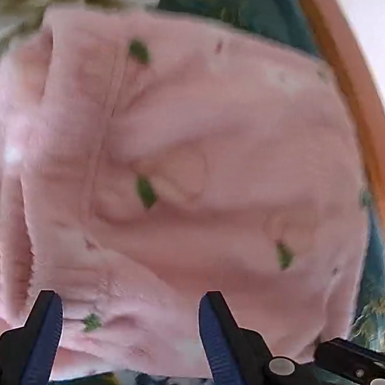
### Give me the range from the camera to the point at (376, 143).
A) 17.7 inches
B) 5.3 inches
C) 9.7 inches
A

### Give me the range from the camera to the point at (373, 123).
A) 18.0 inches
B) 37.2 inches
A

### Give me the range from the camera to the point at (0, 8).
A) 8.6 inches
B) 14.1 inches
A

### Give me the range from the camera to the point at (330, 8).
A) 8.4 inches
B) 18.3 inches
B

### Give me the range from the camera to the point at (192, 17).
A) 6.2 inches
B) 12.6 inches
B

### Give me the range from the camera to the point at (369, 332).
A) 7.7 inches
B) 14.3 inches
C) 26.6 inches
B

